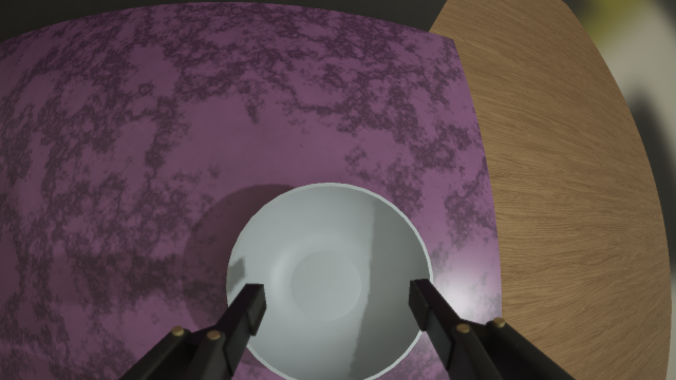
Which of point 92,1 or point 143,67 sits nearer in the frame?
point 143,67

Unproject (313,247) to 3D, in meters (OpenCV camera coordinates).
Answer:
(-0.023, 0.053, 0.257)

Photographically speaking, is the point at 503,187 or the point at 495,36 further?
the point at 495,36

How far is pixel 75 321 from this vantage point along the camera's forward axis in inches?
7.13

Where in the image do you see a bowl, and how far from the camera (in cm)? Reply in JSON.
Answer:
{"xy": [331, 282], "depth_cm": 25.0}

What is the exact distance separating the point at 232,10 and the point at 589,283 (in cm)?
224.6

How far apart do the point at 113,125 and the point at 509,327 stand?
0.39 m

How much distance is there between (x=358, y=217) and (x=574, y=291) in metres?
1.84

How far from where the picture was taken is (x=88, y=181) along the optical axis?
23.1cm

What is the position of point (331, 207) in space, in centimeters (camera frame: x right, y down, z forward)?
(-0.6, 1.5, 25.1)

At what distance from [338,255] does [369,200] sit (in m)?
0.06

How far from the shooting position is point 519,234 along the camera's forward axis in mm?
1275

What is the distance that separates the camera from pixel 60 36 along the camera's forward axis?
10.97 inches

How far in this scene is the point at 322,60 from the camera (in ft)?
1.12

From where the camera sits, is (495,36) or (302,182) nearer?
(302,182)

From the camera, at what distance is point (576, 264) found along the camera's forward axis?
1308 millimetres

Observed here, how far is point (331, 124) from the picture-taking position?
0.31 meters

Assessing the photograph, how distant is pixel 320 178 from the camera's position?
0.938 feet
